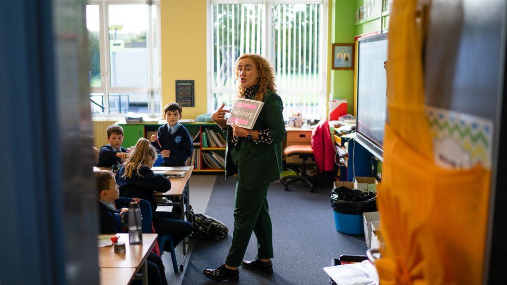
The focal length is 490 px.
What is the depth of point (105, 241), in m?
2.668
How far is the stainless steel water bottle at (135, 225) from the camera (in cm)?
264.6
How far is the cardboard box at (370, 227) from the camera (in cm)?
421.9
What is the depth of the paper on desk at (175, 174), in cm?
431.6
